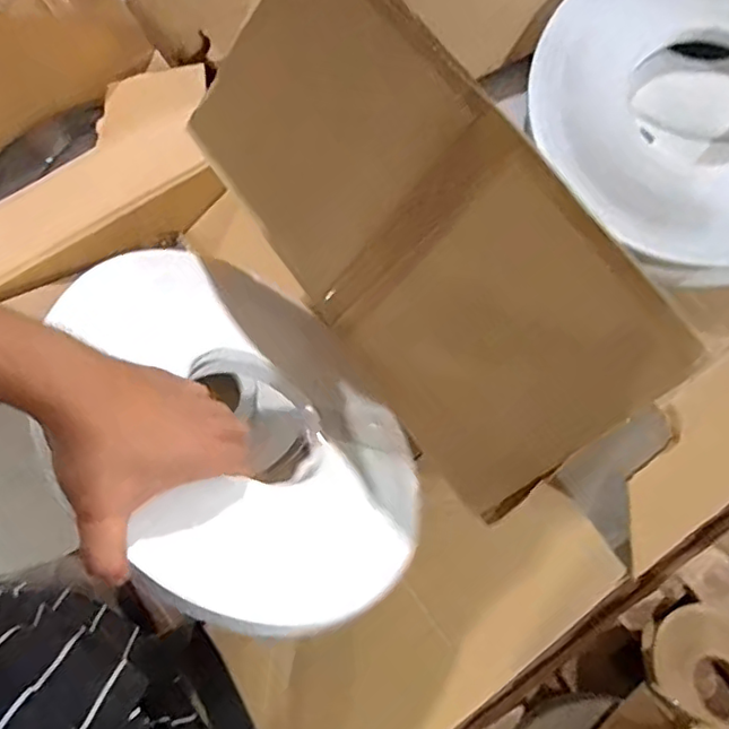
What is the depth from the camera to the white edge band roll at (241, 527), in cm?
56.5
